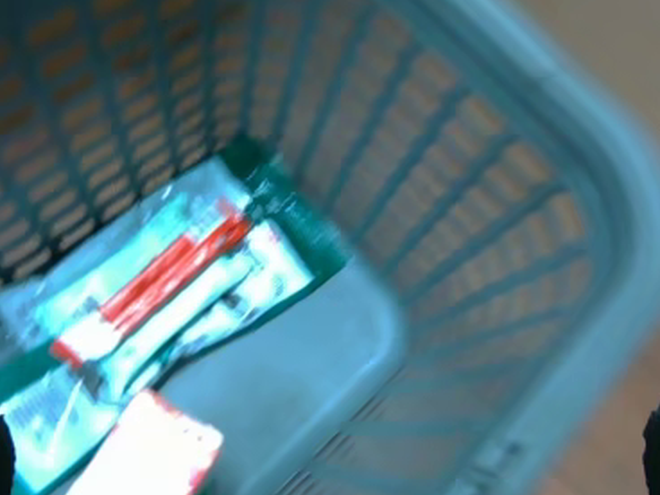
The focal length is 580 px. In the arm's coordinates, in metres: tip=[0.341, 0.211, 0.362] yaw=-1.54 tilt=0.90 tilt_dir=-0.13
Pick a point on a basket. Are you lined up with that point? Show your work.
Basket: at (20, 78)
Spot straight below the gripper: (239, 476)
Error right in the picture ≈ -0.128 m
Error up in the picture ≈ 0.173 m
Picture right, in the arm's axes = (cos(yaw), sin(yaw)) = (cos(-1.54), sin(-1.54)) = (0.031, -1.000)
Picture up, in the arm's axes = (-sin(yaw), cos(yaw)) = (1.000, 0.031)
Move = error right * picture right + error up * picture up = -0.128 * (0.031, -1.000) + 0.173 * (1.000, 0.031) = (0.169, 0.133) m
New position = tip + move = (0.341, 0.211) + (0.169, 0.133) = (0.510, 0.344) m
Length of the move = sqrt(0.169^2 + 0.133^2) = 0.215 m
Lined up (within 0.02 m)? 0.215 >= 0.02, so no
